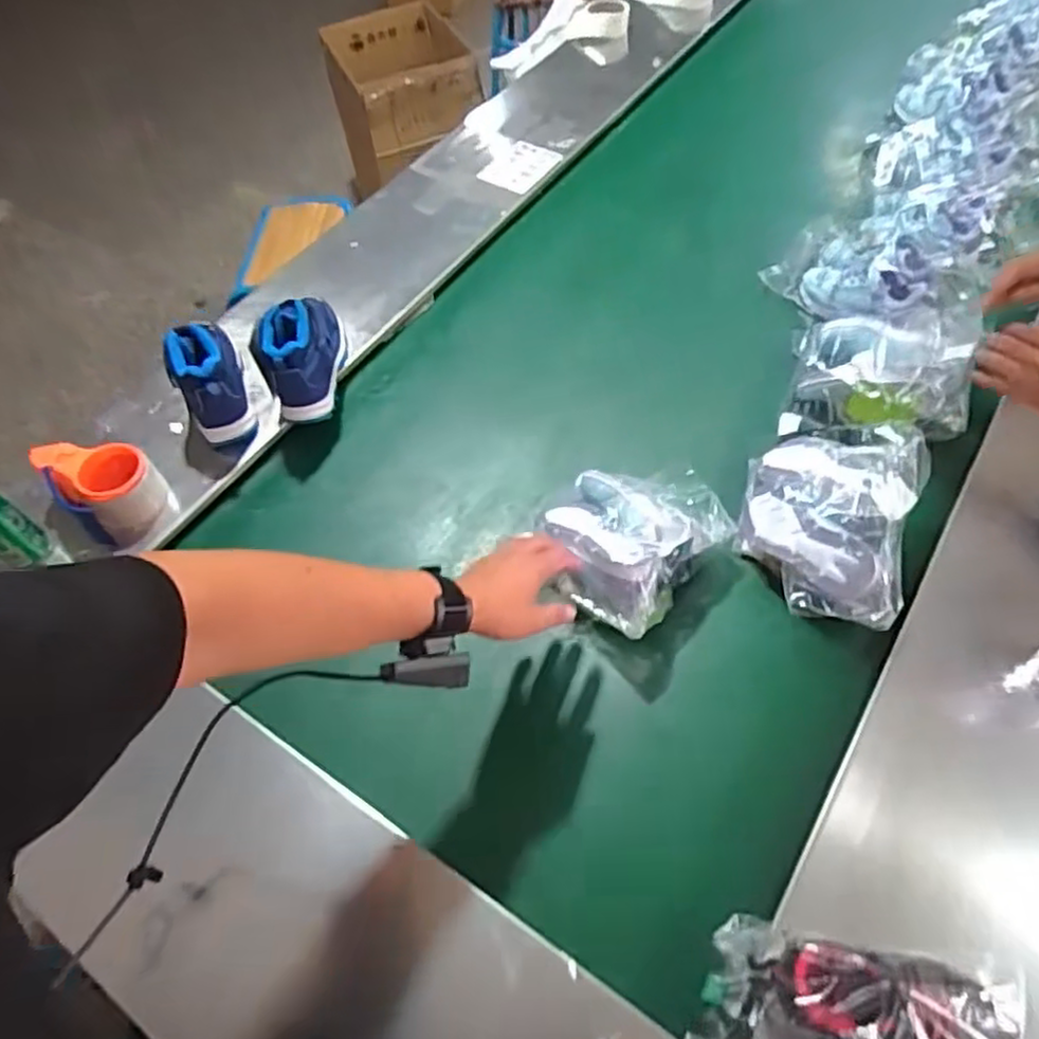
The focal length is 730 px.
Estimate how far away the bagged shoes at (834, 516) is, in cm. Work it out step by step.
Edge pixels: (873, 427), (874, 631)
Actual size ~ 22.9 cm
Size in pixels = sqrt((874 - 873)**2 + (631 - 427)**2) = 204 px
Depth = focal length * actual size / size in pixels = 730 * 22.9 / 204 = 81.9 cm
